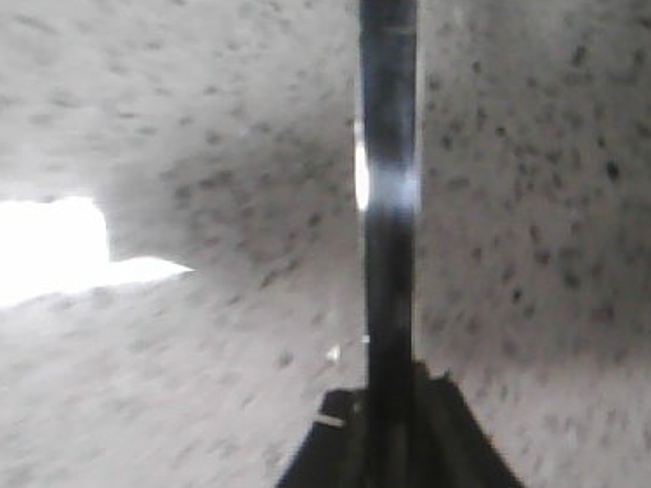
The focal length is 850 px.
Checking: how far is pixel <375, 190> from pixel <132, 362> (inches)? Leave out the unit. 2.8
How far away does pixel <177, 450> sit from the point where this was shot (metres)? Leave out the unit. 0.161
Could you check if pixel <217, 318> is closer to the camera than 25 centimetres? Yes
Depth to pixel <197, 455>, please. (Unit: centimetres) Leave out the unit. 16.2
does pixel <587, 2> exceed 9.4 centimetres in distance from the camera Yes
